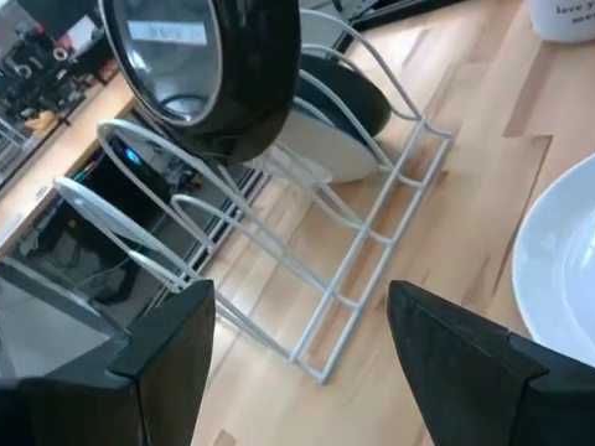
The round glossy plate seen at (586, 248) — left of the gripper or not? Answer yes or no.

no

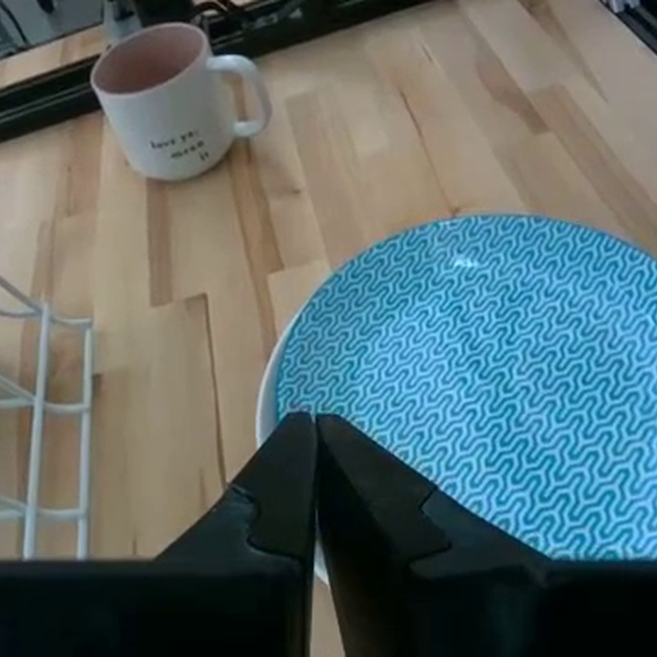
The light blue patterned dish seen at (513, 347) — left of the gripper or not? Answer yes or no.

no

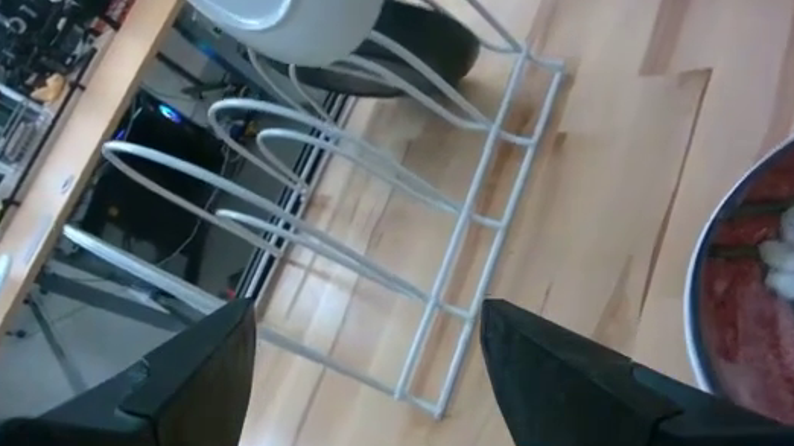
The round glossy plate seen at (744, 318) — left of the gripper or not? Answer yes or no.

no

